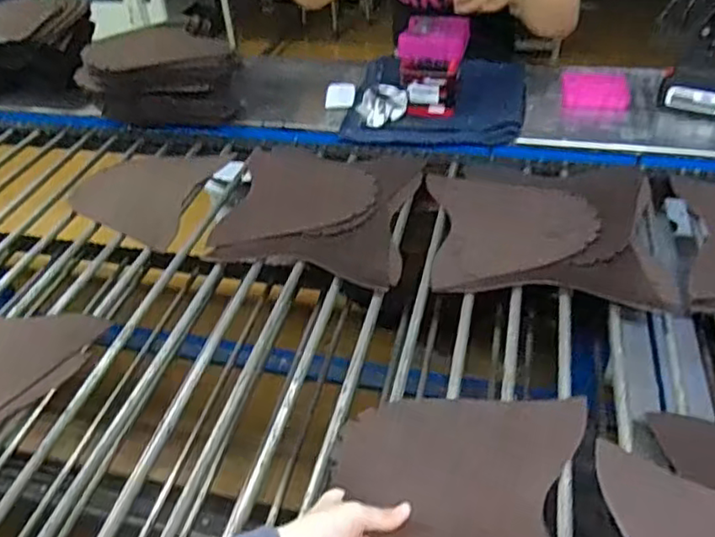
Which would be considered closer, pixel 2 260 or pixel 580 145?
pixel 2 260

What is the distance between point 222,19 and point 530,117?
1861 millimetres

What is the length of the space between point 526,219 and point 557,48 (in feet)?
6.005

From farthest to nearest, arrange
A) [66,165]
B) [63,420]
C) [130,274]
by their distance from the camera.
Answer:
1. [66,165]
2. [130,274]
3. [63,420]

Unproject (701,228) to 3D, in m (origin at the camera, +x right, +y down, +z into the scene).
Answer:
(0.460, -0.054, 0.850)

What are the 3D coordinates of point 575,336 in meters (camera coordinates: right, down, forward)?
(0.258, 0.081, 0.749)

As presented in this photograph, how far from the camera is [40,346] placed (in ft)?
2.404

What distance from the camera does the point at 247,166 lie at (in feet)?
3.347

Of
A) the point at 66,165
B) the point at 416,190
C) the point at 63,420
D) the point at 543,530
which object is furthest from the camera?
the point at 66,165

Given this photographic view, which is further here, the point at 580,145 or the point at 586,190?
the point at 580,145

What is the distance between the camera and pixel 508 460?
1.983 ft

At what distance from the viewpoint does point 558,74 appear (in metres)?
1.164

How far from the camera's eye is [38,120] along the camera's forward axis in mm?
1155

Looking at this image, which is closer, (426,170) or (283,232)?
(283,232)

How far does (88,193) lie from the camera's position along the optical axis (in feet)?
3.261

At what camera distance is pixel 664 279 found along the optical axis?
771mm

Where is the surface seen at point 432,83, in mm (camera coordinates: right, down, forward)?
(125, -308, 1042)

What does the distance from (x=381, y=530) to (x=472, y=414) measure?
0.566 ft

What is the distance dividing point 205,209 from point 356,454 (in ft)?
1.616

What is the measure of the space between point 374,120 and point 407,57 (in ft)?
0.380

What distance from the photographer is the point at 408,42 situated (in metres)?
1.045

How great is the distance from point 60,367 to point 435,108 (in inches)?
27.66

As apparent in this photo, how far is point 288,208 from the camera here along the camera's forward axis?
3.057 ft
